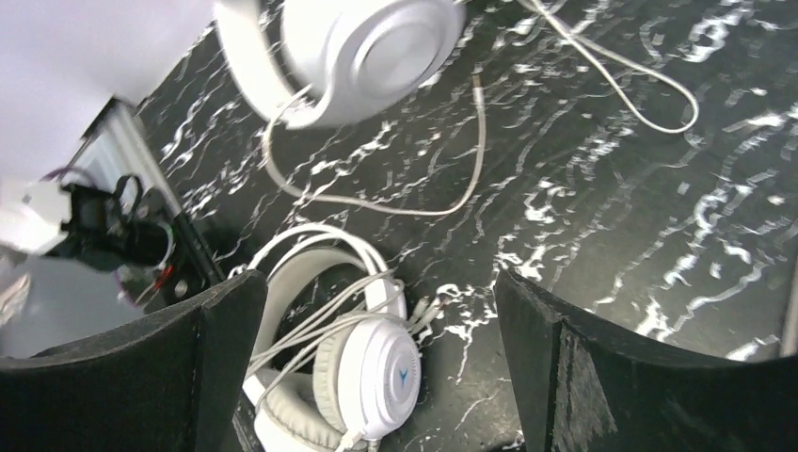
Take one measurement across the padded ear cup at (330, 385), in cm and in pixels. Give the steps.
Actual span ≈ 6.6 cm
Opposite edges: (327, 420), (336, 333)
Apparent span = sqrt((336 - 327)^2 + (420 - 333)^2) = 87 px
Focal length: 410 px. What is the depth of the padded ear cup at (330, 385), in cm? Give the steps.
Depth = focal length * actual span / apparent span = 410 * 6.6 / 87 = 31.1 cm
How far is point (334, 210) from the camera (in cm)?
46.6
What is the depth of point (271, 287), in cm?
42.4
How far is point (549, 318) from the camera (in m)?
0.10
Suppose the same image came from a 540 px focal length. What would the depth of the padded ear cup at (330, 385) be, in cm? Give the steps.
Depth = focal length * actual span / apparent span = 540 * 6.6 / 87 = 41.0 cm
